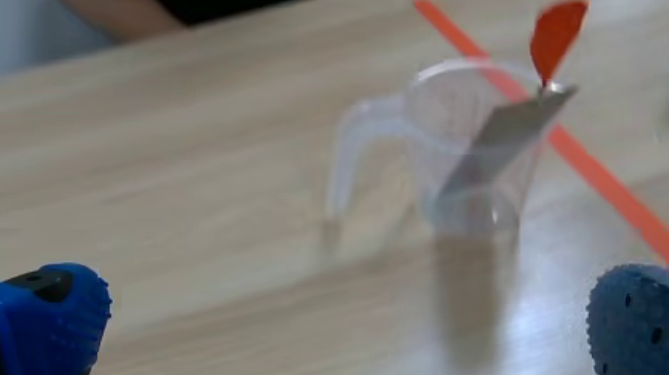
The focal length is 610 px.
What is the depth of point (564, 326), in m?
0.350
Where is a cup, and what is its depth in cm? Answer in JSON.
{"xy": [447, 102], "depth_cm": 40.1}
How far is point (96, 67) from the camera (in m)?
0.621
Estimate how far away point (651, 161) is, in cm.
43.2
